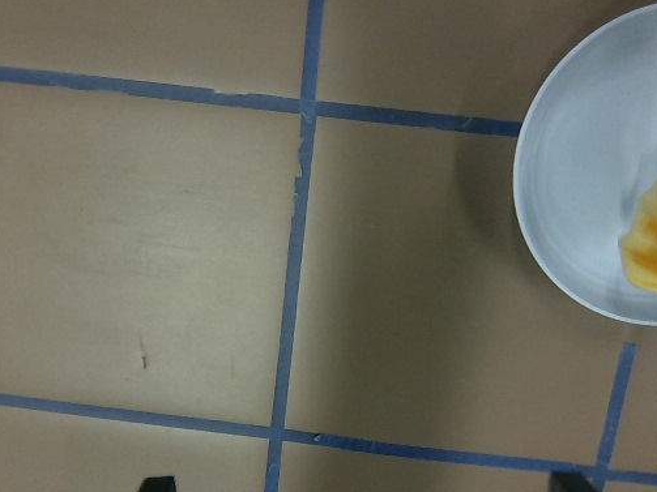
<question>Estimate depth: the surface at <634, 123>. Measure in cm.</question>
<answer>40.0 centimeters</answer>
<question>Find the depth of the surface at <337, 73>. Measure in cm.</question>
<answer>40.0 centimeters</answer>
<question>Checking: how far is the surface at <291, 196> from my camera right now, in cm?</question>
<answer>41.5 centimeters</answer>
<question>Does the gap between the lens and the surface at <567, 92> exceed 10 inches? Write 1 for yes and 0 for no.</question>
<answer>1</answer>
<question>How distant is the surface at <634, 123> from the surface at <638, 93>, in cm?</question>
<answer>1.9 centimeters</answer>
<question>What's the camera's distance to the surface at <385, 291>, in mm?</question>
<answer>426 millimeters</answer>
